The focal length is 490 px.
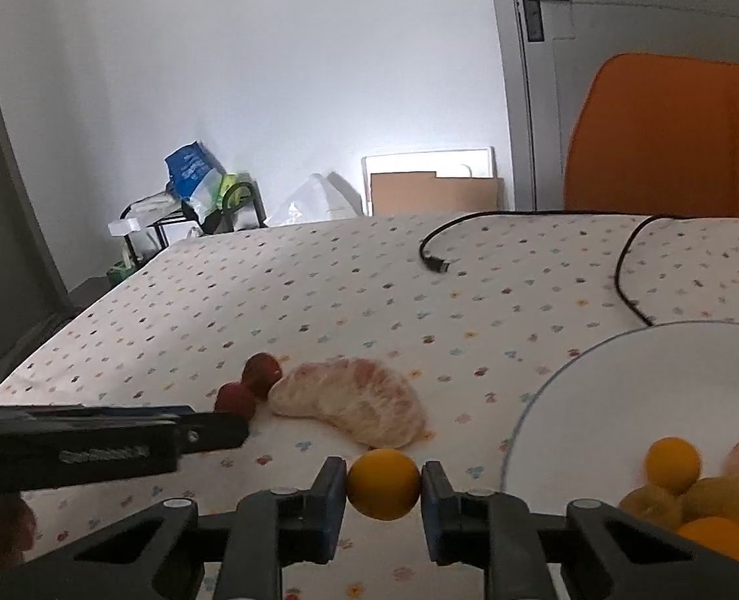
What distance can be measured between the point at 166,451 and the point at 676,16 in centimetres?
167.8

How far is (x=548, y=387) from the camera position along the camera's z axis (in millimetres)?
189

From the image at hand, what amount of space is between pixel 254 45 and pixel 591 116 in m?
1.509

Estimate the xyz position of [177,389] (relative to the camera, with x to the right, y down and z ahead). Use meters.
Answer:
(-0.126, 0.056, 0.301)

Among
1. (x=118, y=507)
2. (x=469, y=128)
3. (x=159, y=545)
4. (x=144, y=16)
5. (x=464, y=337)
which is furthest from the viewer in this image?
(x=144, y=16)

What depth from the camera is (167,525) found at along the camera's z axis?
2.95 inches

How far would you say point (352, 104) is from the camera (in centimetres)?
165.1

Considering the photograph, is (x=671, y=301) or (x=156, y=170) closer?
(x=671, y=301)

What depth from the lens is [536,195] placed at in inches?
62.34

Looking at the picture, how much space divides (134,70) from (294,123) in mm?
841

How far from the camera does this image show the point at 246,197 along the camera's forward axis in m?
1.892

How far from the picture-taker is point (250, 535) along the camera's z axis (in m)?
0.074

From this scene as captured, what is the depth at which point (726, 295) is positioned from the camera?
0.919 feet

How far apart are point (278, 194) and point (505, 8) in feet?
3.644

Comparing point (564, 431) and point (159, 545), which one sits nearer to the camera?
point (159, 545)

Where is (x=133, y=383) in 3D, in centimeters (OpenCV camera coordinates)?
(-17.1, 5.7, 32.2)

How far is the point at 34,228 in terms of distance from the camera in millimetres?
2190

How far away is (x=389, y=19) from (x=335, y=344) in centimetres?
150.4

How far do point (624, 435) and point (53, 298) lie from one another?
2885mm

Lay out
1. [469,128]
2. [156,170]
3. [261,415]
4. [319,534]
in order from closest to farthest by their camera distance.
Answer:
[319,534] < [261,415] < [469,128] < [156,170]

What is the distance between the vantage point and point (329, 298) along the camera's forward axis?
14.66 inches

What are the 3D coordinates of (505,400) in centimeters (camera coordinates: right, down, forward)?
(6.9, 5.0, 23.9)

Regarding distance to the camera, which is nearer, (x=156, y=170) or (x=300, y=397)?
(x=300, y=397)
